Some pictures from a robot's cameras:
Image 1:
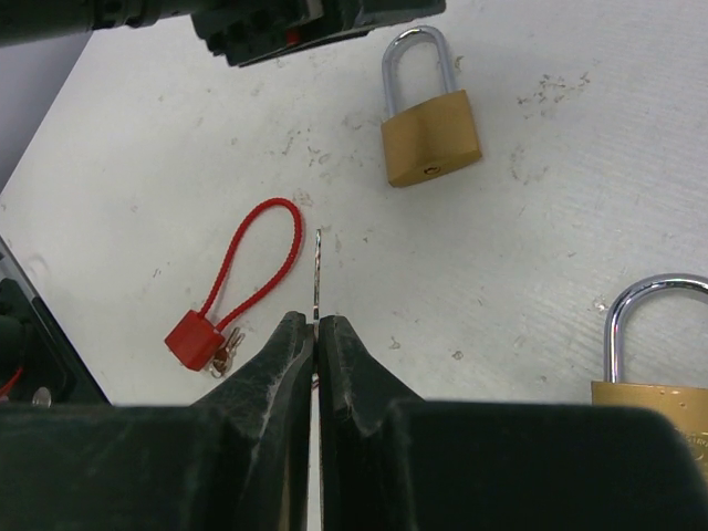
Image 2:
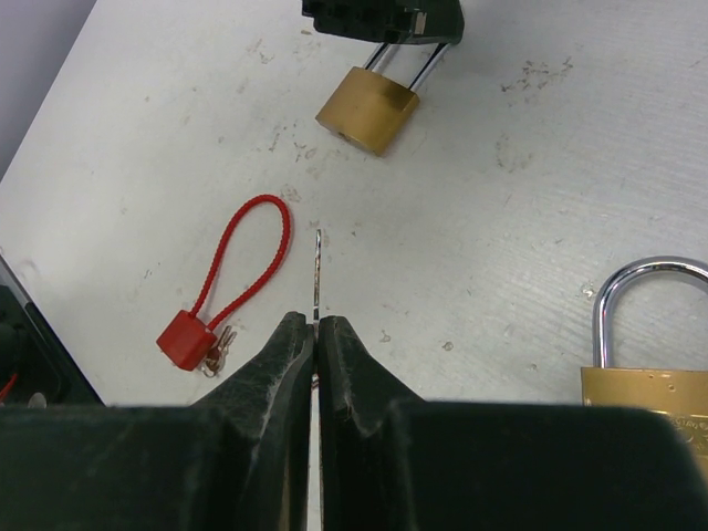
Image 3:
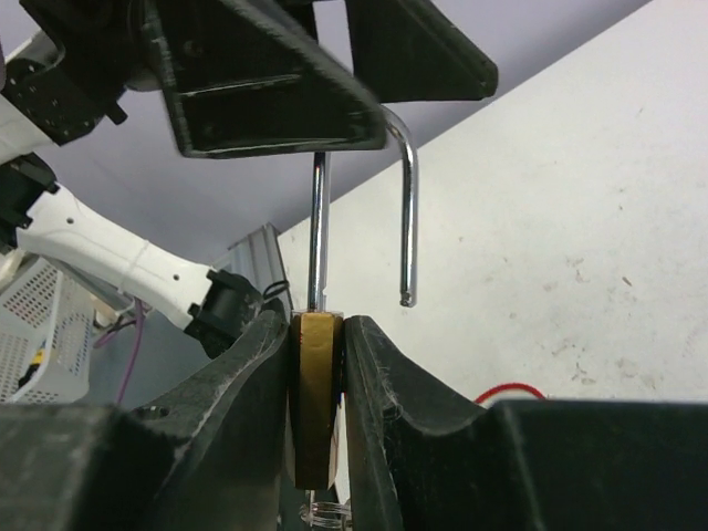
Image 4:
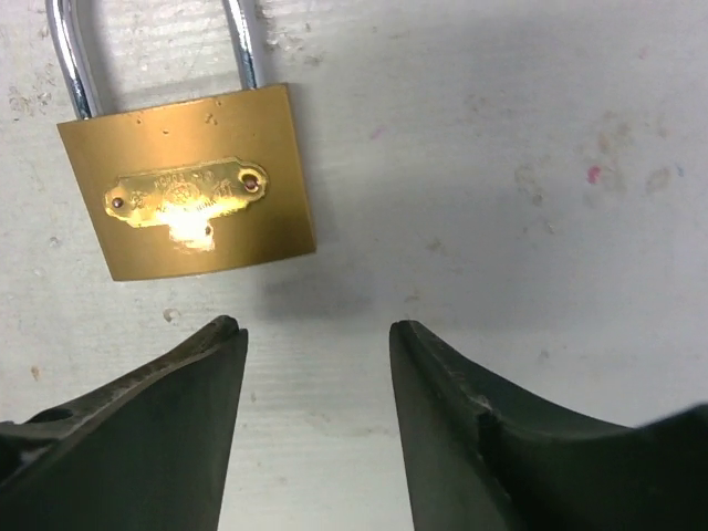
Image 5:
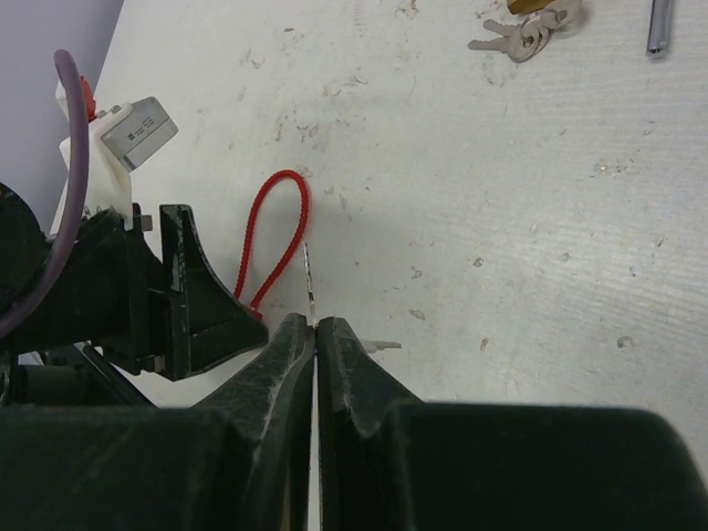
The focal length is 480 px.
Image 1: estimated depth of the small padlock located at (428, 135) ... 292 mm
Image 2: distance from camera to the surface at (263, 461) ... 53 mm
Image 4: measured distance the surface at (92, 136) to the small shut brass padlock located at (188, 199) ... 32 mm
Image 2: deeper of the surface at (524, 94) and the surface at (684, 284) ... the surface at (524, 94)
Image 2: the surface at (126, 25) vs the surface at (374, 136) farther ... the surface at (126, 25)
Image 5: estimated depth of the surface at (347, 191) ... 328 mm
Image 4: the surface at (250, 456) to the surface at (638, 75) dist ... 192 mm
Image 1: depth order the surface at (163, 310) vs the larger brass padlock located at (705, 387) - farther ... the surface at (163, 310)
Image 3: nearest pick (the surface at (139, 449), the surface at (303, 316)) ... the surface at (139, 449)
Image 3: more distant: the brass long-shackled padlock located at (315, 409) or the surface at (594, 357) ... the surface at (594, 357)
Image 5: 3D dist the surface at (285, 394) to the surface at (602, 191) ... 203 mm
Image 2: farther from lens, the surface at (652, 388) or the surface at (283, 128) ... the surface at (283, 128)
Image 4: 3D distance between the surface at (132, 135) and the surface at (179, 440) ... 86 mm
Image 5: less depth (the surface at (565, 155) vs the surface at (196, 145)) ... the surface at (565, 155)
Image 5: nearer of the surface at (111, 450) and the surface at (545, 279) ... the surface at (111, 450)
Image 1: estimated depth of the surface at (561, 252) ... 253 mm
